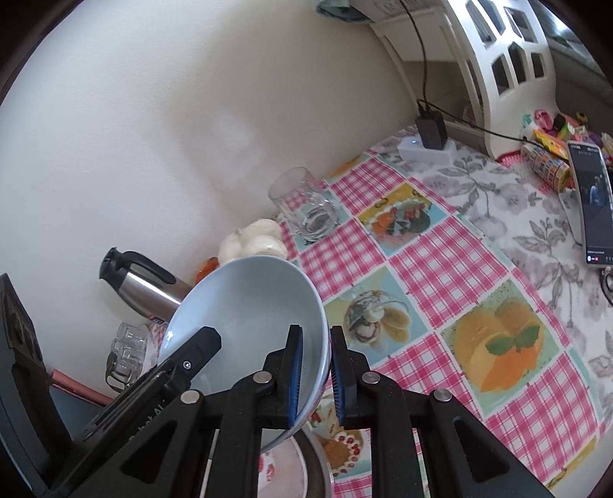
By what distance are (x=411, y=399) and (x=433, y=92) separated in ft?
2.319

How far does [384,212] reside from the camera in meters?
0.373

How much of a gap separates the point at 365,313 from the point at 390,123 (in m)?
0.504

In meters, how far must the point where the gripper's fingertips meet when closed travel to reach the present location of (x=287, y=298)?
0.029

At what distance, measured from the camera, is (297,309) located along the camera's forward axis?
0.141 meters

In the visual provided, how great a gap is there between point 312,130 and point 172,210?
15.45 inches

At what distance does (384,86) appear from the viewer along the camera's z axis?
0.432 metres

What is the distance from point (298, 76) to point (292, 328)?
1.733 ft

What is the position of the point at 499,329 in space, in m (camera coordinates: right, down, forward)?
(0.207, 0.065, 0.192)

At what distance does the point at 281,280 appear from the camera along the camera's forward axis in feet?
0.473

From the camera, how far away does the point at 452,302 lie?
24.2cm

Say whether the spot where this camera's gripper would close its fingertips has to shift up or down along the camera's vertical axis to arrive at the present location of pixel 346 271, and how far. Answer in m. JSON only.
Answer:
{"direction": "up", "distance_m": 0.035}

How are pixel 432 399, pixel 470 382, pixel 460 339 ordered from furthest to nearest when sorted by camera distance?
pixel 460 339 → pixel 470 382 → pixel 432 399

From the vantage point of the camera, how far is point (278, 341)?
0.466ft

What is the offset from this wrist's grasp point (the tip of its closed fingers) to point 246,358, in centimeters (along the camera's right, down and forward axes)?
(-4.4, 2.2, 1.5)

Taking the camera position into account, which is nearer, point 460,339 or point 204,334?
point 204,334

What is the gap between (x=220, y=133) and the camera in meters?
0.429

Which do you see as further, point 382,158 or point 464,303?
point 382,158

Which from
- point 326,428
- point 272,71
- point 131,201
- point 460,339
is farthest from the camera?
point 131,201

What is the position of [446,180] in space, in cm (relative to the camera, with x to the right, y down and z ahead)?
(23.1, -15.2, 33.2)

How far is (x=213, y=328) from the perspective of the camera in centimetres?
14.6

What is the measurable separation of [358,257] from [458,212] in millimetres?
172

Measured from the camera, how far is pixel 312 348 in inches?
4.78

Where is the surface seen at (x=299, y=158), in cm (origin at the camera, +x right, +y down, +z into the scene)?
(-2.7, -26.9, 52.2)

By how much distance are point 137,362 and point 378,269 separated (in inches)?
30.16

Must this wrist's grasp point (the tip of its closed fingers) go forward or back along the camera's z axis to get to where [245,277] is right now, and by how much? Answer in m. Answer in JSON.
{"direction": "forward", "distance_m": 0.026}

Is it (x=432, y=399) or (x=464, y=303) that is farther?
(x=464, y=303)
